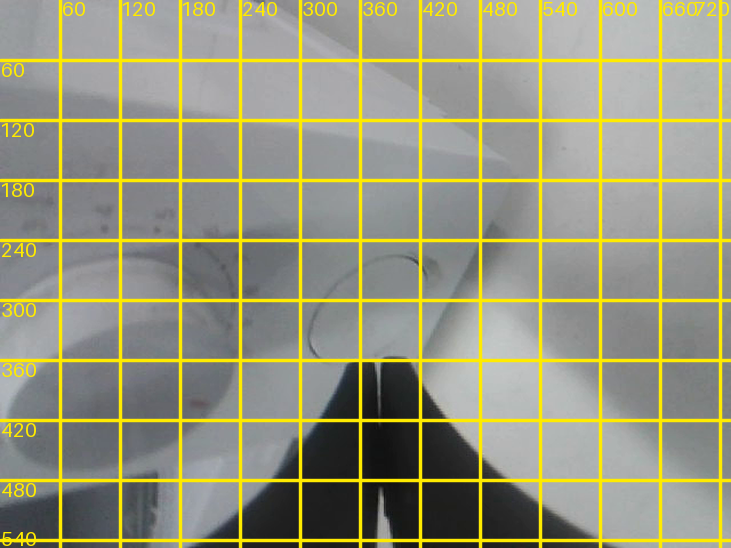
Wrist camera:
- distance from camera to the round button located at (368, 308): 5.5 in.
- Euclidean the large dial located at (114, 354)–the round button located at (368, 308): 2.6 in.
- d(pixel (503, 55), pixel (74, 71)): 4.9 in.
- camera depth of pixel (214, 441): 5.6 in.
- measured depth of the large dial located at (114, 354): 3.5 in.
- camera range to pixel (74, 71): 3.4 in.
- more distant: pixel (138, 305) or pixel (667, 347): Pixel (667, 347).
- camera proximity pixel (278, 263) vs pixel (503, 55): Pixel (278, 263).
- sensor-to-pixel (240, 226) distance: 4.2 in.
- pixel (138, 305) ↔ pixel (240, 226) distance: 0.9 in.
